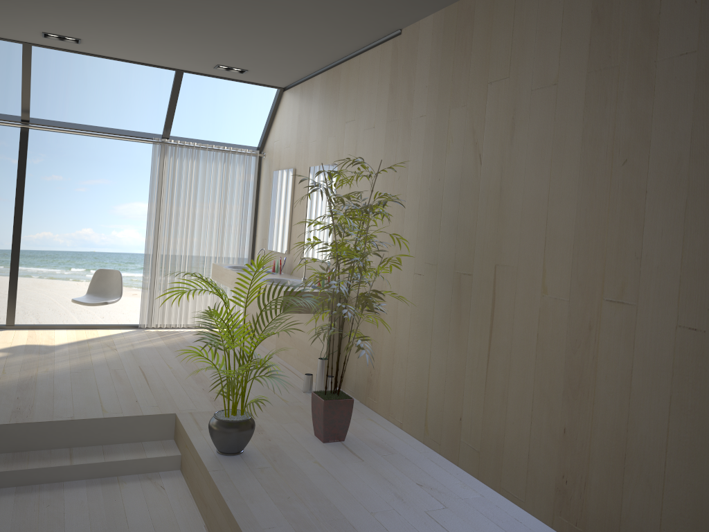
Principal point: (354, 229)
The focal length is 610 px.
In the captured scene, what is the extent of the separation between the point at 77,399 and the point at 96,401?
0.45ft

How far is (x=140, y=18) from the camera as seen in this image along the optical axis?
4.63 meters

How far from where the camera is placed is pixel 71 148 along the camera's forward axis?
618 inches

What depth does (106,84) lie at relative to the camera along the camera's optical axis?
16.0m

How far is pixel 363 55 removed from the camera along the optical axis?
195 inches

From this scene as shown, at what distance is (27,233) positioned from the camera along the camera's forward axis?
15.3 m

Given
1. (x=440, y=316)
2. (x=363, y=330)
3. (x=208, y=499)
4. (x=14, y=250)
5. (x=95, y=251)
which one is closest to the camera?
(x=208, y=499)

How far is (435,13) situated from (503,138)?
120 cm

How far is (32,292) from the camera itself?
15.4 meters

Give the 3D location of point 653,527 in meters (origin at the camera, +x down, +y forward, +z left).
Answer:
(1.15, 2.36, -1.15)

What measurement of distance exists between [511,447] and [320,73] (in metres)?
3.87

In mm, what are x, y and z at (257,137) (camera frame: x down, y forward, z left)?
(-2548, 17040, 2685)

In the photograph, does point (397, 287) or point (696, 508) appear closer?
point (696, 508)

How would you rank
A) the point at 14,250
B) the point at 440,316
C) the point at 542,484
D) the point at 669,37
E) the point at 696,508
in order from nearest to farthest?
the point at 696,508
the point at 669,37
the point at 542,484
the point at 440,316
the point at 14,250

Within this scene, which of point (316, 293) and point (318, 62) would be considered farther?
point (318, 62)

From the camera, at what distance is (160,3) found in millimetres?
4273

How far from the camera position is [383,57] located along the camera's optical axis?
15.2ft

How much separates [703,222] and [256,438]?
2.67 meters

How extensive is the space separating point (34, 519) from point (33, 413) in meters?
0.89

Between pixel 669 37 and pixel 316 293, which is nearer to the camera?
pixel 669 37

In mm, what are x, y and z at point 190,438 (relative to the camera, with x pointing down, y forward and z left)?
(1227, 3588, 963)

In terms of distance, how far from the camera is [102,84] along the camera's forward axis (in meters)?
15.9

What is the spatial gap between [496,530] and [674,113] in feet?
6.37
